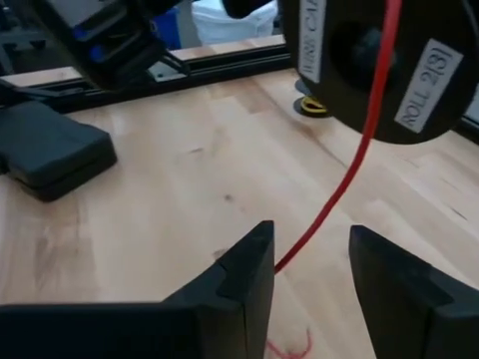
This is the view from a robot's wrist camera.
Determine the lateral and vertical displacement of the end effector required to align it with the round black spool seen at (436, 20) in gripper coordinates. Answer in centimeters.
Right 3.5 centimeters / up 6.7 centimeters.
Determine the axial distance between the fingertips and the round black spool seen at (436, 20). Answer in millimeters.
10 millimeters.
